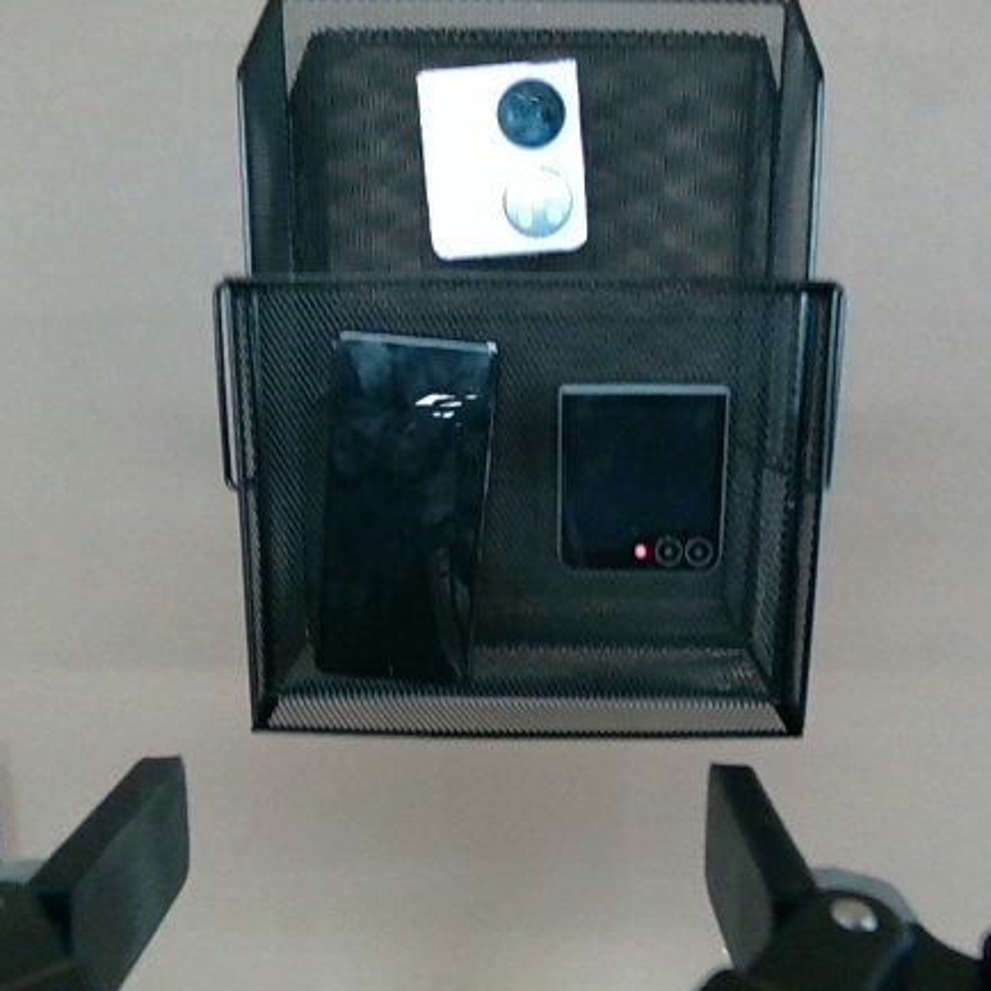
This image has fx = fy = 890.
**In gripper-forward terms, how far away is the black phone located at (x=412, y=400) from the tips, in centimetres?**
22.3

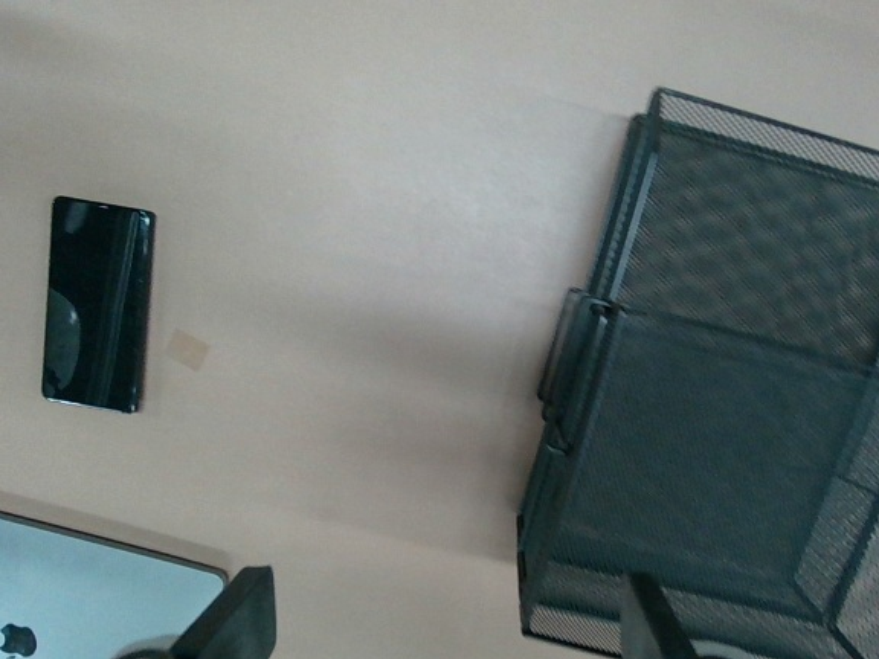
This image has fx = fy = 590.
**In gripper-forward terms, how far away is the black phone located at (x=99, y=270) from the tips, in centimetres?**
29.6

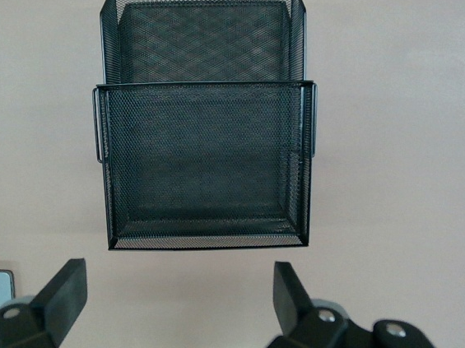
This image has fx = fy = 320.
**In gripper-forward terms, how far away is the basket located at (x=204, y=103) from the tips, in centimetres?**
36.0

